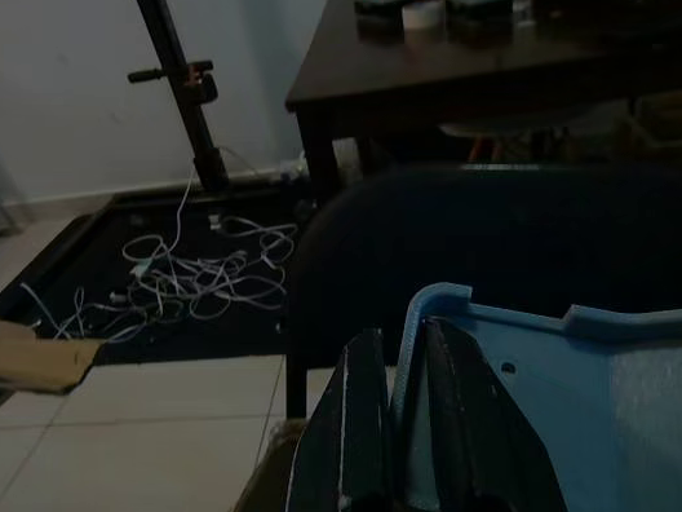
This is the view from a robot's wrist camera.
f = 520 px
For the spot at x=408, y=243 versus the spot at x=224, y=286, the deeper object is the spot at x=224, y=286.
For the spot at x=451, y=444 versus the spot at x=497, y=203, the deeper object is the spot at x=497, y=203.
For the spot at x=481, y=428 versus the spot at x=399, y=393, the deeper object is the spot at x=399, y=393.
From the lens, the spot at x=668, y=432 is about 109 mm away.
The 3D distance between the spot at x=224, y=286 and the spot at x=451, y=444 comes to 1508 mm.
